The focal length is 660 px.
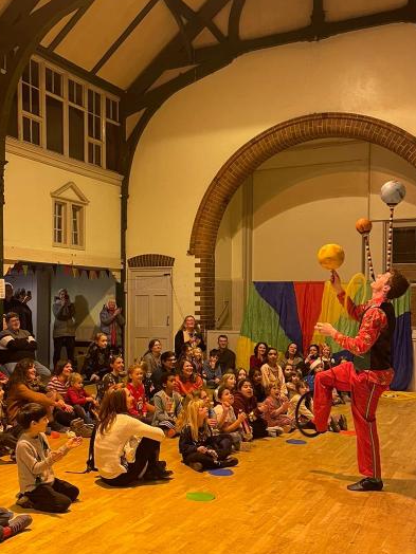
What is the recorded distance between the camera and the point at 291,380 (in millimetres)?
10253

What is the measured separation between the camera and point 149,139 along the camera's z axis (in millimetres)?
14526

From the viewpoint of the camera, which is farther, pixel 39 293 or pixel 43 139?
pixel 39 293

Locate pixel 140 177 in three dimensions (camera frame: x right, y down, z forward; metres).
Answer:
(-1.50, -2.21, 14.56)

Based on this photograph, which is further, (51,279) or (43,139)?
(51,279)

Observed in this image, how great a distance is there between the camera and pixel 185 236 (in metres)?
14.1

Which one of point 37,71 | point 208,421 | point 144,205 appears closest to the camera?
point 208,421

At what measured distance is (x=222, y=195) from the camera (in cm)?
1392

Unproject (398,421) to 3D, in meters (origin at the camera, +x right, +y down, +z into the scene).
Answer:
(2.73, 2.08, 9.50)

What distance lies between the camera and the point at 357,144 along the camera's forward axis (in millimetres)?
14972

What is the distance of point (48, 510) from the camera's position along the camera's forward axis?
5143 millimetres

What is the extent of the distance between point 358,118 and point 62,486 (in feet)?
31.9

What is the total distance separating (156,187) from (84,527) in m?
10.3

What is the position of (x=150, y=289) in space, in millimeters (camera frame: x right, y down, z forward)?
(-1252, 268, 14276)

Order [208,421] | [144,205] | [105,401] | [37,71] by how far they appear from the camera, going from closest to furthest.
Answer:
[105,401] < [208,421] < [37,71] < [144,205]

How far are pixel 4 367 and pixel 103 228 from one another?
16.3ft

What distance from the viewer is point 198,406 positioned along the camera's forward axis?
686 centimetres

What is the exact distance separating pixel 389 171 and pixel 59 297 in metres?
7.59

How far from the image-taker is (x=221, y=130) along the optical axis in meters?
13.9

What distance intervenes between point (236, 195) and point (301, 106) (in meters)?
3.31

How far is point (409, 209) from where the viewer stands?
14324mm

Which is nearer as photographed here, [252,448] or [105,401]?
[105,401]

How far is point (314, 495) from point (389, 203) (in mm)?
3073
